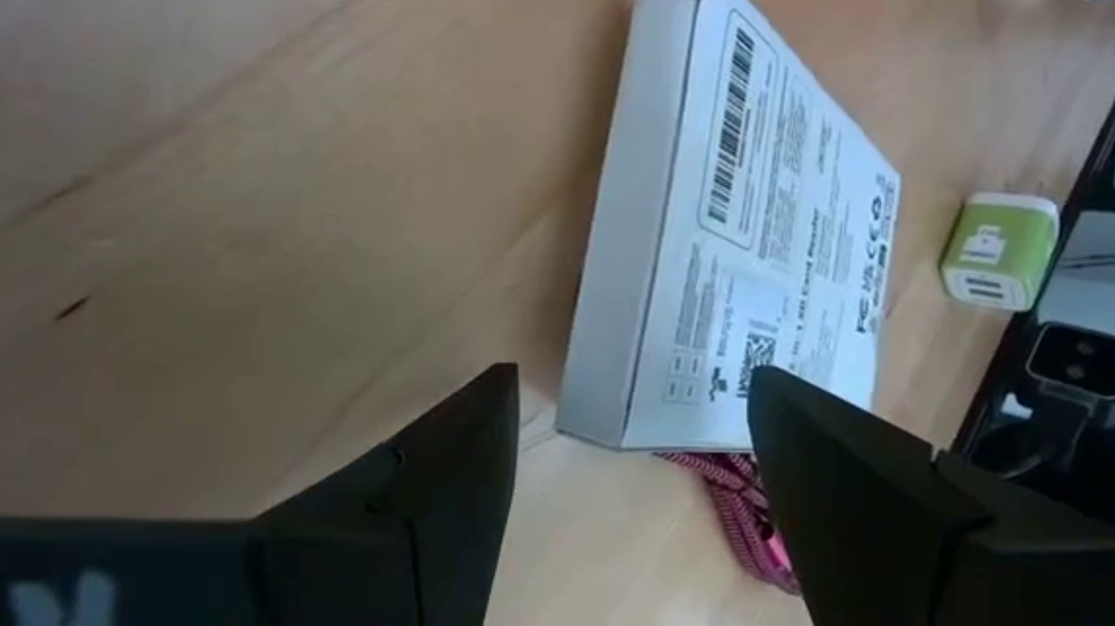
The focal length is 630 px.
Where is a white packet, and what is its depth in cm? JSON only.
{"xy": [747, 238], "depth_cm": 11.6}
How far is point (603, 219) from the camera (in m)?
0.105
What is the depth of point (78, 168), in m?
0.068
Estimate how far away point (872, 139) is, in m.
0.200
